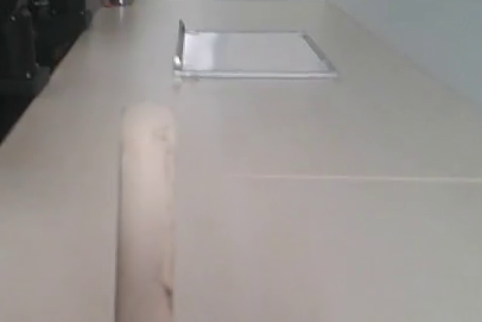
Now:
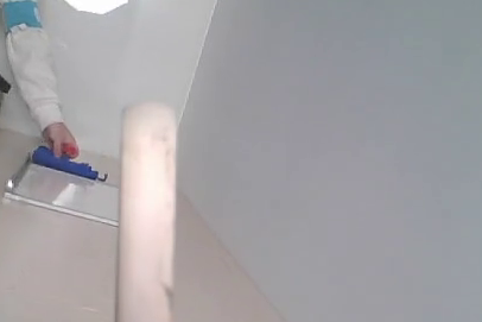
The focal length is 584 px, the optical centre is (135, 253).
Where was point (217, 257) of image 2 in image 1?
[421, 86]
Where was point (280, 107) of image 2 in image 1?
out of view
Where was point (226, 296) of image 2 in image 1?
[446, 130]
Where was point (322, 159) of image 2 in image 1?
out of view
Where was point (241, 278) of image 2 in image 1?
[457, 105]
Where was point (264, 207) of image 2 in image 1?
[475, 14]
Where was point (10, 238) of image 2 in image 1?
[198, 119]
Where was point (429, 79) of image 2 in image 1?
out of view
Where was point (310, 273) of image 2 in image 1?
out of view
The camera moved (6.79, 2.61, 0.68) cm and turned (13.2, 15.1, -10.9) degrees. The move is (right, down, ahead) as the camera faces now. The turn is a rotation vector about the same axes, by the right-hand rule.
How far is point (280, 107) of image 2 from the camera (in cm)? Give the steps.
Same point in image 1: out of view, so can't triangulate
Estimated depth: about 110.4 cm
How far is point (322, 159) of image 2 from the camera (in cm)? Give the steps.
Same point in image 1: out of view, so can't triangulate
Estimated depth: about 88.4 cm
